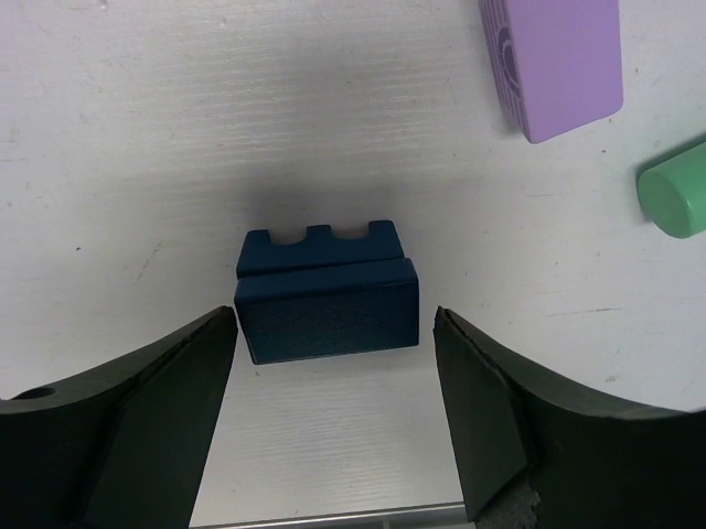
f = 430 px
[request] Nudging the purple block at 555,49 sideways with fingers on its left side in the camera's view: away from the gripper or toward the gripper?
[reply] away from the gripper
[request] Moving sideways, through which edge could the purple block at 555,49 leave the frame only after the longer trip: right or left?
[reply] left
[request] If the image is covered over from the bottom upward, is the purple block at 555,49 hidden before the notched blue block at 324,294?
[reply] no
[request] To make the centring error on the mint green cylinder at 670,187 worse, should the camera be rotated left or right?
[reply] left
[request] To increase the gap between the notched blue block at 324,294 and the mint green cylinder at 670,187 by moving only the notched blue block at 324,294, do I sweep it left or right in the image?
[reply] left
